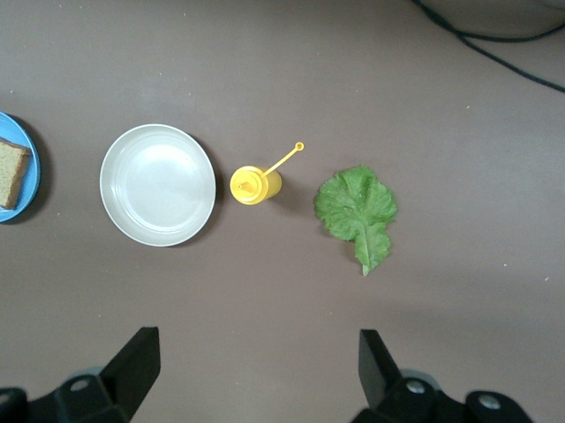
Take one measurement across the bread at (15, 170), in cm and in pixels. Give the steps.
Physical size ≈ 10.7 cm
Edge pixels: (15, 144), (15, 206)
Size in the image = 206 − 144 = 62 px
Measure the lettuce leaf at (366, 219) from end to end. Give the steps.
Physical size ≈ 14.2 cm
Edge pixels: (332, 177), (389, 247)
Size in the image = √((389 − 332)² + (247 − 177)²) = 90 px
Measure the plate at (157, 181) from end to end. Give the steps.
Physical size ≈ 19.9 cm
Edge pixels: (158, 124), (158, 246)
Size in the image = 246 − 124 = 122 px
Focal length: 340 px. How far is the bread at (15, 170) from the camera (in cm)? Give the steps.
Depth = focal length × physical size ÷ size in the image = 340 × 10.7 ÷ 62 = 58.7 cm
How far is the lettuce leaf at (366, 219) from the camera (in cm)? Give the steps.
Depth = focal length × physical size ÷ size in the image = 340 × 14.2 ÷ 90 = 53.6 cm
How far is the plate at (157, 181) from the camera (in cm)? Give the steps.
Depth = focal length × physical size ÷ size in the image = 340 × 19.9 ÷ 122 = 55.5 cm
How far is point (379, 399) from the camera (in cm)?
11.4
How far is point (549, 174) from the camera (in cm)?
50.2
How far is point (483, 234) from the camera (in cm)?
52.3
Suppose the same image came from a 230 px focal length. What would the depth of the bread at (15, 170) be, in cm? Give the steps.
Depth = focal length × physical size ÷ size in the image = 230 × 10.7 ÷ 62 = 39.7 cm
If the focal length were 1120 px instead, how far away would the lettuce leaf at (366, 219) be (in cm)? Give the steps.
Depth = focal length × physical size ÷ size in the image = 1120 × 14.2 ÷ 90 = 176.7 cm
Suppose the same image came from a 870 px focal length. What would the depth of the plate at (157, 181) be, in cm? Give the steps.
Depth = focal length × physical size ÷ size in the image = 870 × 19.9 ÷ 122 = 141.9 cm
